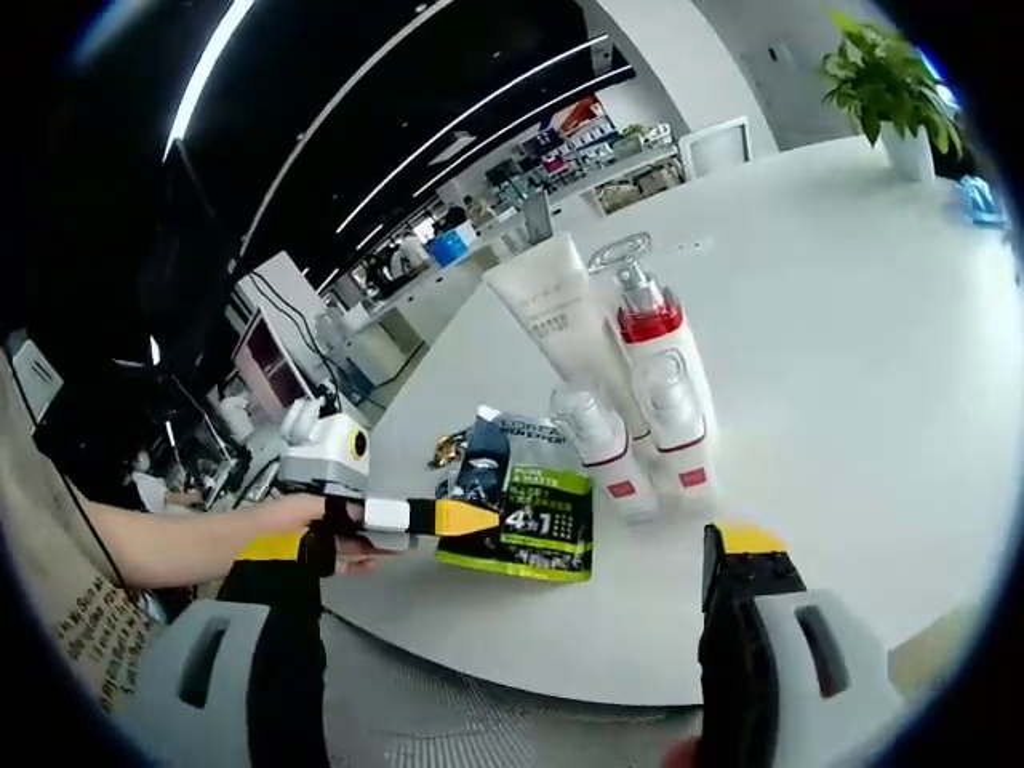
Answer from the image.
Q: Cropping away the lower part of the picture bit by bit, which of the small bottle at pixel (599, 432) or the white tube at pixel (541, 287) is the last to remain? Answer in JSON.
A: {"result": "the white tube"}
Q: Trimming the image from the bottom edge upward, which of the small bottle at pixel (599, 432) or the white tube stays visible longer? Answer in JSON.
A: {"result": "the white tube"}
